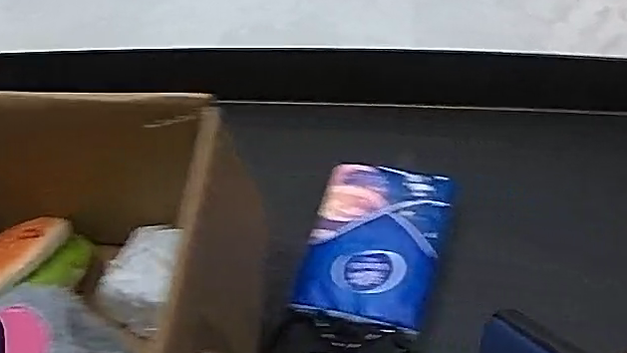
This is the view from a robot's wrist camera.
(1) Tell me how wide the blue tissue pack is. Use centimetres. Roughly is fine.
Solution: 5 centimeters
(2) Please report the distance between the lens and the blue tissue pack. Use centimetres. Roughly is fine.
Solution: 26 centimeters
